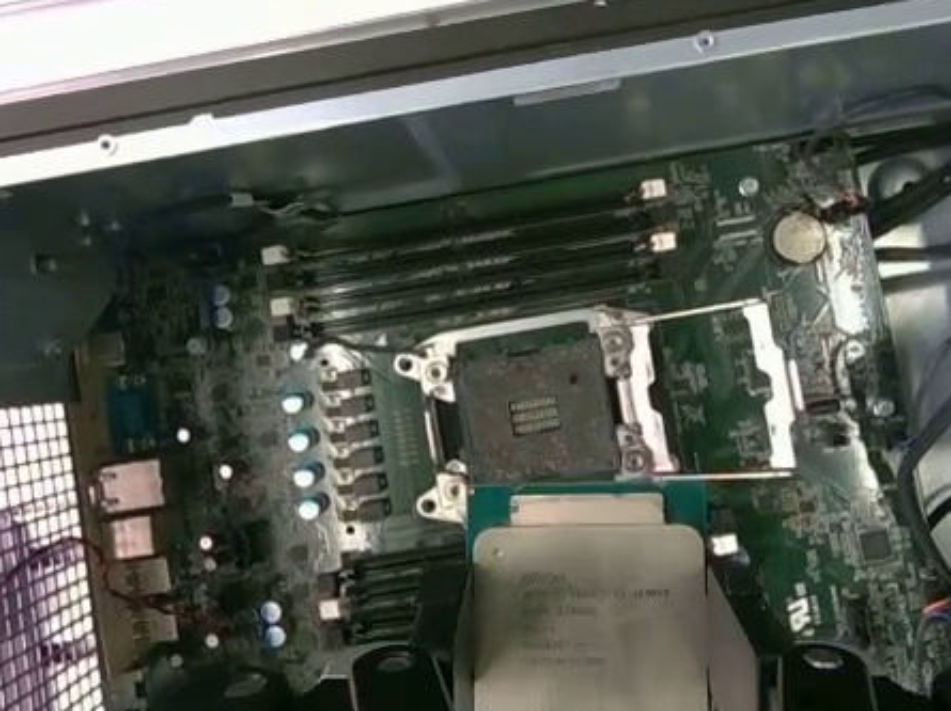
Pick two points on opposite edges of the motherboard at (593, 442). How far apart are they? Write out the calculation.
True size: about 30.3 cm
Endpoints: (98, 499), (901, 407)
Size in the image = sqrt((901 - 98)^2 + (499 - 407)^2) = 808 px
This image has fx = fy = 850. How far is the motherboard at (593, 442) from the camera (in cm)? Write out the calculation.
Distance = focal length * true size / size in the image = 850 * 30.3 / 808 = 31.9 cm
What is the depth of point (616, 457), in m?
0.33
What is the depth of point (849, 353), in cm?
33.2
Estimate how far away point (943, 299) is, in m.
0.35
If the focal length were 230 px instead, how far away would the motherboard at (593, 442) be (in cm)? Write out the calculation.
Distance = focal length * true size / size in the image = 230 * 30.3 / 808 = 8.6 cm
